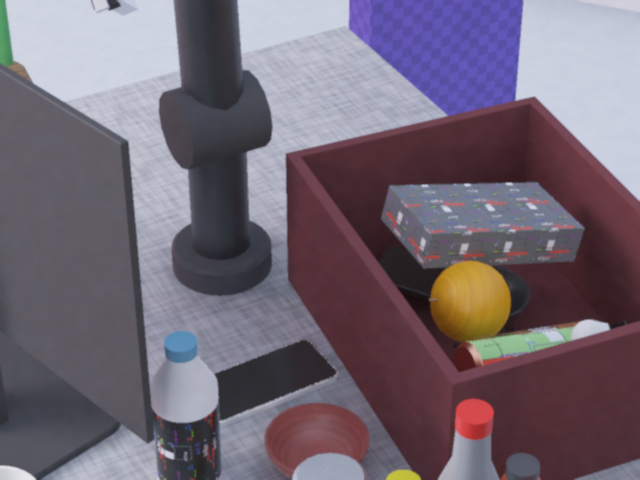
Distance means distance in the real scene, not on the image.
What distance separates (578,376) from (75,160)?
0.508 meters

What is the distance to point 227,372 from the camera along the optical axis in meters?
1.686

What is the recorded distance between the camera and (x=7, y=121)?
4.454 feet

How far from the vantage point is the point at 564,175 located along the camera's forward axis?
5.798ft

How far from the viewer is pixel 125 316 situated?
1.354m

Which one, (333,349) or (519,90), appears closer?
(333,349)

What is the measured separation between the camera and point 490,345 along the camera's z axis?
1.526 metres

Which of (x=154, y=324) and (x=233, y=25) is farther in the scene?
(x=154, y=324)

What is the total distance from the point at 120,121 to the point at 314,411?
2.070ft

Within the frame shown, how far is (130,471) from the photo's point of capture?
1.582m

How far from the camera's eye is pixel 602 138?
12.324 ft

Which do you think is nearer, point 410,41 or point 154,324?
point 154,324

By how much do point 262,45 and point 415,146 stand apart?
2.381 meters

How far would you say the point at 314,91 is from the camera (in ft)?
7.062

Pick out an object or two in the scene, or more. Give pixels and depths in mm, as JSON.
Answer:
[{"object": "bowl", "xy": [314, 435], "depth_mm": 1613}, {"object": "box", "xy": [481, 224], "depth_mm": 1612}]

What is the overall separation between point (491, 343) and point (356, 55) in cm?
79.0

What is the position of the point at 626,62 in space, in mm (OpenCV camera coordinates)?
(762, -441, 4035)

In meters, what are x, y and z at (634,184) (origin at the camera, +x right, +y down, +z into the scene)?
(0.698, -0.123, 3.605)
